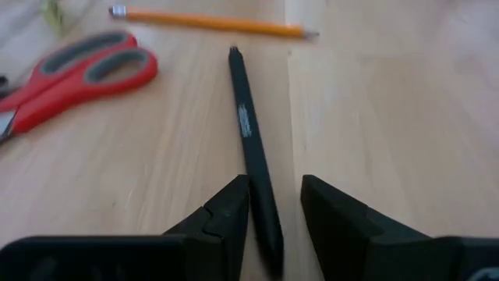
Because of the scissors, which side of the frame is the safe lane, left or right?
Answer: right
In the camera image, if the gripper moves a little to the left, is it moving away from or toward the scissors?
Answer: toward
